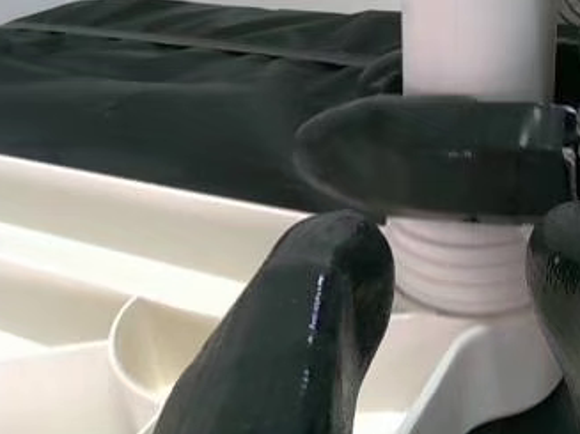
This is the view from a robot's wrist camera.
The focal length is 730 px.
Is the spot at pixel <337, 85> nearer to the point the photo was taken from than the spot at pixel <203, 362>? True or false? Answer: false
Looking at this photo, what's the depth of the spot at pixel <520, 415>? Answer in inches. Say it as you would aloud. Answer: seven inches
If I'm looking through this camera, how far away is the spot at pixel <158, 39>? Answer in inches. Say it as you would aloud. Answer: twenty-one inches
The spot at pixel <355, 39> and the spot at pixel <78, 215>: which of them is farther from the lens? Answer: the spot at pixel <355, 39>
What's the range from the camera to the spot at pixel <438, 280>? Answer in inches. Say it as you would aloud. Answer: six inches
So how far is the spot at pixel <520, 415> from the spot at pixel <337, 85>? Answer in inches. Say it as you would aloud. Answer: ten inches
